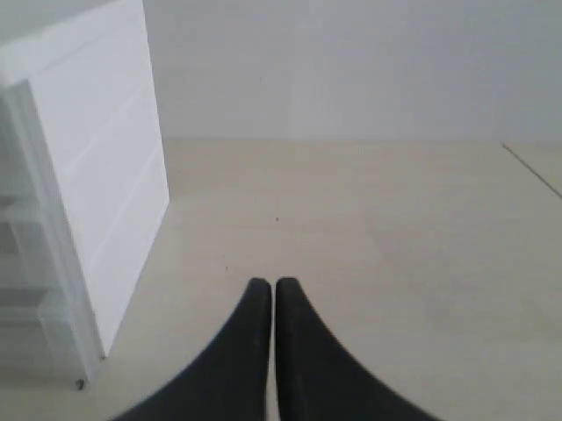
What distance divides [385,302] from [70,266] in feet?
0.836

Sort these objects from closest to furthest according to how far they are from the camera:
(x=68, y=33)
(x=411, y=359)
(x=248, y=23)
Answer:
1. (x=68, y=33)
2. (x=411, y=359)
3. (x=248, y=23)

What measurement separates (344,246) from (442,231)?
0.114 m

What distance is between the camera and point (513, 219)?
50.3 centimetres

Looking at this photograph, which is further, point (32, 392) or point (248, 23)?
point (248, 23)

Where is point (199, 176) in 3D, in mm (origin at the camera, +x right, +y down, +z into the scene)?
(-108, -22, 586)

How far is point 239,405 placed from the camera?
6.2cm

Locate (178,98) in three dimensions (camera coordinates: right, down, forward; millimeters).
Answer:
(-153, -143, 658)

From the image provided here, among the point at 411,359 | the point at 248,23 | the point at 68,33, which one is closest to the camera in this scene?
the point at 68,33

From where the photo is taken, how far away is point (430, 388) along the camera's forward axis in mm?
309

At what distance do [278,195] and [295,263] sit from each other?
0.448ft

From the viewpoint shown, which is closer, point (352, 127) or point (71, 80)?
point (71, 80)

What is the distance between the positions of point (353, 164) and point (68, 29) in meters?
0.439

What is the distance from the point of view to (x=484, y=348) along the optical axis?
34.0 cm

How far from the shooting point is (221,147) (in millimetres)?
671

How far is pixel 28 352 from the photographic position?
0.304m

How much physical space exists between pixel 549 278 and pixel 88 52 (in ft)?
1.429

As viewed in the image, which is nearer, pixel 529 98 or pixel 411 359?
pixel 411 359

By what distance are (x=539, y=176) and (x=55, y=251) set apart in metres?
0.598

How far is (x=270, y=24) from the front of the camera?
59.9 cm

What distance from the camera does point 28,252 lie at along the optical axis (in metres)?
0.257

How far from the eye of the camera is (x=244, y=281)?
1.329ft

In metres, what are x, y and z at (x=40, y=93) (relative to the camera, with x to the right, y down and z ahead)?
(-0.123, -0.051, 0.225)
